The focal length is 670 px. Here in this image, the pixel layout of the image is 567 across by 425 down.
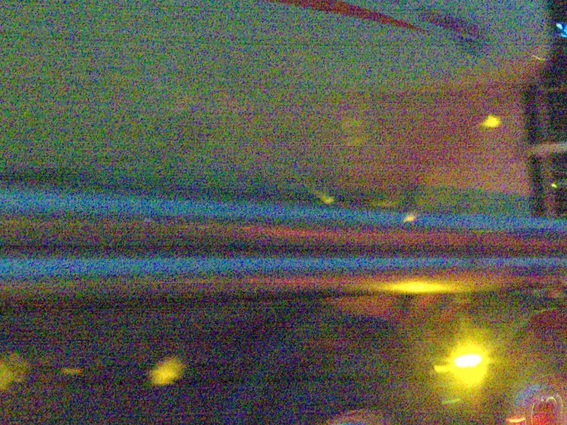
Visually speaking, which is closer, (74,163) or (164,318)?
(74,163)

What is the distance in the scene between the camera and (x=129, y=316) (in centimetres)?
289

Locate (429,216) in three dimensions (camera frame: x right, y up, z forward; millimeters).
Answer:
(778, -17, 3489)

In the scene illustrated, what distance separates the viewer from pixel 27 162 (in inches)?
91.7

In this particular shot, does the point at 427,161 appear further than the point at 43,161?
Yes

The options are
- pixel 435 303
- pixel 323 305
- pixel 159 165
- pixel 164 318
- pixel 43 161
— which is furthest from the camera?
pixel 435 303

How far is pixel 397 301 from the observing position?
3648 millimetres

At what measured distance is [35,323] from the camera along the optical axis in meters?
2.72

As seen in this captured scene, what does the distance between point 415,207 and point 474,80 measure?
708 millimetres

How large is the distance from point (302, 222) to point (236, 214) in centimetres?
28

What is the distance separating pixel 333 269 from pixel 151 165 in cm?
82

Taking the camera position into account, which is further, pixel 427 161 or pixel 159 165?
pixel 427 161

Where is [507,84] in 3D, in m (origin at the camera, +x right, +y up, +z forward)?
(1.18, 0.66, 3.41)

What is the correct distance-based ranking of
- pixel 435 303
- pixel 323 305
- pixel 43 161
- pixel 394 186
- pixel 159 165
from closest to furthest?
pixel 43 161
pixel 159 165
pixel 394 186
pixel 323 305
pixel 435 303

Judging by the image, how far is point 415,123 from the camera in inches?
125

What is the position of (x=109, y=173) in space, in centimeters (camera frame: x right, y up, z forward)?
(-59, 13, 251)

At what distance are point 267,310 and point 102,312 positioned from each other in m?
0.79

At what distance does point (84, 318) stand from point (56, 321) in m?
0.10

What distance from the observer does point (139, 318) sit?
2.90m

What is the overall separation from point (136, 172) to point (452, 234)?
61.2 inches

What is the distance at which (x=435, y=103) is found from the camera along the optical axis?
10.4 feet

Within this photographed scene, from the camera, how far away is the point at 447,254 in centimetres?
320

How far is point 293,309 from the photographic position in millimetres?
3283
